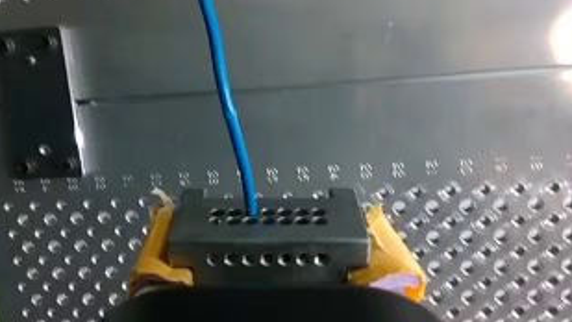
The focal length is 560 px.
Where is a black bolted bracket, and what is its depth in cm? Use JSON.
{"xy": [28, 54], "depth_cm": 36.8}
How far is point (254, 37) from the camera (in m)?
0.347
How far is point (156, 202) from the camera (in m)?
0.379
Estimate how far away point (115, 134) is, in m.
0.374
